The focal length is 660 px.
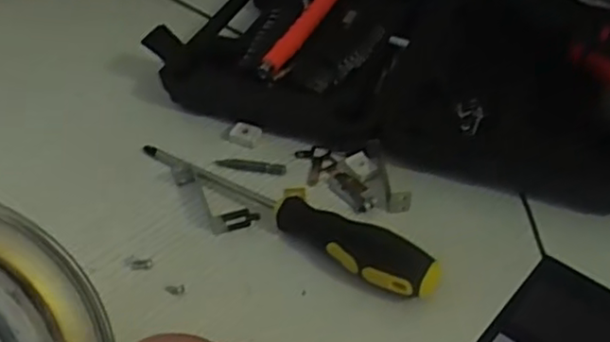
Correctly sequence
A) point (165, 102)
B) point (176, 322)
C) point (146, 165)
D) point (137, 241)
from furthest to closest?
point (165, 102) → point (146, 165) → point (137, 241) → point (176, 322)

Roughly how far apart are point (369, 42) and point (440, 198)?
0.524 ft

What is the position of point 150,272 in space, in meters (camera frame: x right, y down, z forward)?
(-0.090, 0.059, 0.392)

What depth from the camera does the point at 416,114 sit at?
44.9 centimetres

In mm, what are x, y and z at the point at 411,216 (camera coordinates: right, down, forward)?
(67, 29, 410)

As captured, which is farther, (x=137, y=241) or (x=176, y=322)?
(x=137, y=241)

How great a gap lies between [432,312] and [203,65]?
0.26 meters

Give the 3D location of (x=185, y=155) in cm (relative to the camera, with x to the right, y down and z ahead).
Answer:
(-8.2, -1.1, 46.1)

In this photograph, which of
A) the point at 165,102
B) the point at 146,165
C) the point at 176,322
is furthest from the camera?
the point at 165,102

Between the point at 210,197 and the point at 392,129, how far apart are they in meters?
0.13

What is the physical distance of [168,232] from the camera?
41.4cm

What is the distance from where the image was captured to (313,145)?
462mm

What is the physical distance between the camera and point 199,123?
1.590 feet

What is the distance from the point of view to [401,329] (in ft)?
1.16

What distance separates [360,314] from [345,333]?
0.045ft

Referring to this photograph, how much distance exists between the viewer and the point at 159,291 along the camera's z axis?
15.03 inches

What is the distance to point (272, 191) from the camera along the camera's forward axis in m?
0.43

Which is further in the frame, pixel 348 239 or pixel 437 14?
pixel 437 14

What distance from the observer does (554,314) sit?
0.44 meters

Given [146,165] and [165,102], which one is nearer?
[146,165]

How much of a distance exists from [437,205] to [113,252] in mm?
201

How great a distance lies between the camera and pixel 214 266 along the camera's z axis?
39.4 centimetres

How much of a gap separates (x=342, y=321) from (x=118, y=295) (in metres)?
0.13
